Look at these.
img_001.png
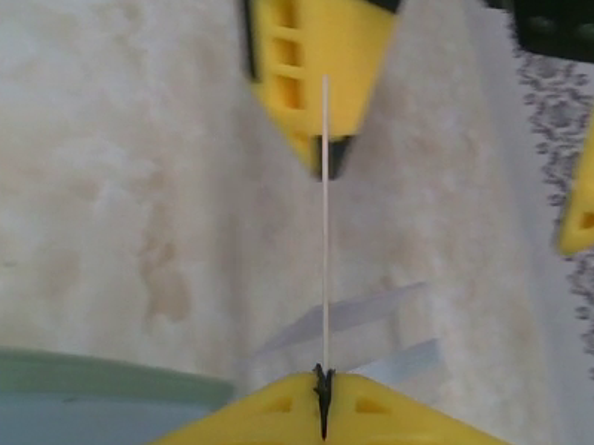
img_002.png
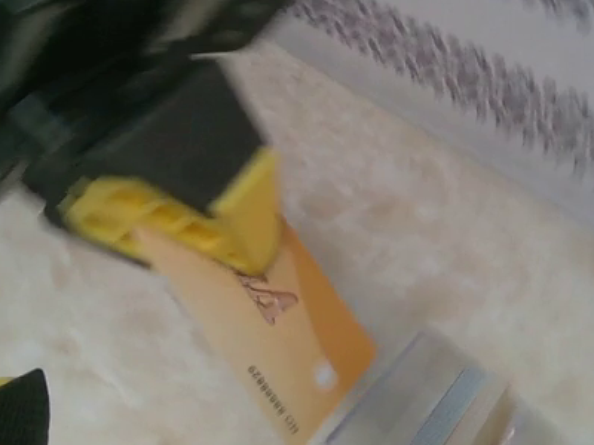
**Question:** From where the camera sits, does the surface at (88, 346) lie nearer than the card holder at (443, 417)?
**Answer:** No.

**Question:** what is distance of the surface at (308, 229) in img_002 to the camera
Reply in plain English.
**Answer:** By my estimate, the surface at (308, 229) in img_002 is 19.6 in from the camera.

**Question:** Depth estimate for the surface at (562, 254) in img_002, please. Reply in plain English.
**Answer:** The distance between the camera and the surface at (562, 254) in img_002 comes out to 20.4 in.

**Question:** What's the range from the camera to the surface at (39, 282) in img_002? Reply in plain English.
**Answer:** The surface at (39, 282) in img_002 appears at a camera distance of 16.3 in.

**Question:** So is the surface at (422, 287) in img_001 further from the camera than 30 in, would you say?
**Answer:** No.

